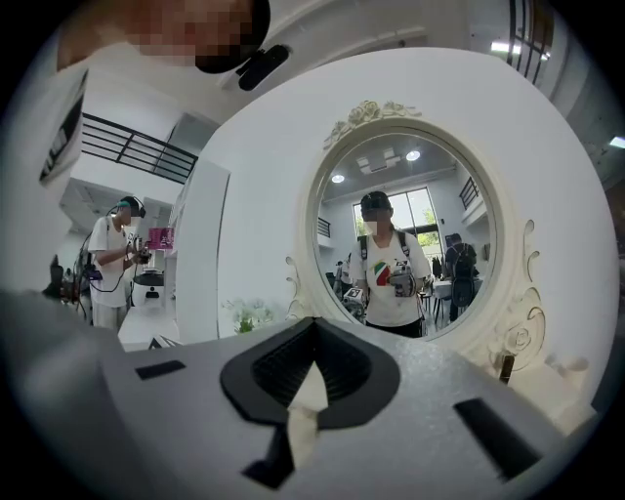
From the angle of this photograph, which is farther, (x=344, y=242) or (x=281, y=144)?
(x=281, y=144)

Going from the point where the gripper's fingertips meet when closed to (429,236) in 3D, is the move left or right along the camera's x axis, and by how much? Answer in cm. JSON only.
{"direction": "right", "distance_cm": 27.9}

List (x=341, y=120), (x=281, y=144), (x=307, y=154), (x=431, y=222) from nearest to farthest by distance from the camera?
(x=431, y=222) < (x=341, y=120) < (x=307, y=154) < (x=281, y=144)

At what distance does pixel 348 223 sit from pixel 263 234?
351mm

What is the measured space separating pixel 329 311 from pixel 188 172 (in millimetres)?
3749

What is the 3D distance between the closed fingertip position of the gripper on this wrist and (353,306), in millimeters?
271

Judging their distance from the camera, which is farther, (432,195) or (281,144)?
(281,144)

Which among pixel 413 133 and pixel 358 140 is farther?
pixel 358 140

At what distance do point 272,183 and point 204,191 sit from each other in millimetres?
586

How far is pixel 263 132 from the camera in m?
0.794

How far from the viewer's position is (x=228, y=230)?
0.796m

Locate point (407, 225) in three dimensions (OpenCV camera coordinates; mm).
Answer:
(232, -51, 324)

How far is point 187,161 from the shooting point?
2.325 metres

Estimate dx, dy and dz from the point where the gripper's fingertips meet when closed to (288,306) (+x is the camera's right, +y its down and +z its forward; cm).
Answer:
(-7.0, 13.3, 32.5)

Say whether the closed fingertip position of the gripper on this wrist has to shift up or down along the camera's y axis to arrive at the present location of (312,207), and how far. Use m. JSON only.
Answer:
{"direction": "up", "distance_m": 0.168}

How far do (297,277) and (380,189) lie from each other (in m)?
0.339

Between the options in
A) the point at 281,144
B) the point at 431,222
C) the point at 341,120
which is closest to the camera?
the point at 431,222

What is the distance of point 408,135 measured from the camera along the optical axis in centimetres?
32.5

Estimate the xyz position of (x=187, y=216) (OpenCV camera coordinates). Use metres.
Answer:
(-0.752, -0.177, 0.716)

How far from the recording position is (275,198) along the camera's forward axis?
57.0cm

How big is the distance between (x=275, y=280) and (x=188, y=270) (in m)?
0.617

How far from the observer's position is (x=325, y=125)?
48.4 cm

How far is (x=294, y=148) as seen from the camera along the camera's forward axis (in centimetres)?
56.7

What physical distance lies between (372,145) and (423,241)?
32.6 centimetres

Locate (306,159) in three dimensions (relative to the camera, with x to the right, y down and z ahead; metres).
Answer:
(-0.028, -0.326, 0.508)

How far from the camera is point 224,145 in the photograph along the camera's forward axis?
1.304 meters

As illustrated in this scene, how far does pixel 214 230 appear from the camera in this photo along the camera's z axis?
850 millimetres
